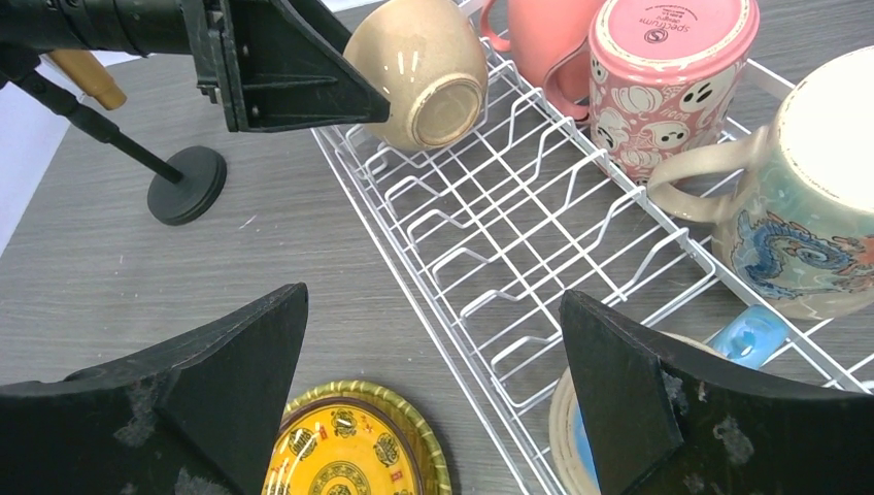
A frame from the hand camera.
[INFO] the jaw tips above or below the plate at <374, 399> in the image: above
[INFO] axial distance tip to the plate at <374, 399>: 5.0 cm
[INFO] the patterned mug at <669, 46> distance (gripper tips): 19.9 cm
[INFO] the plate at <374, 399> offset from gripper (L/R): left by 4.9 cm
